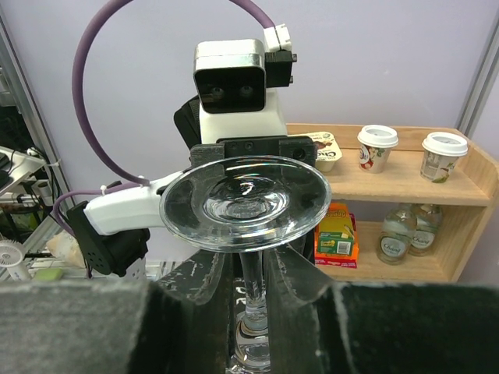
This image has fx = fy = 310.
The stem is located 3.0 cm from the end effector's fingertips.
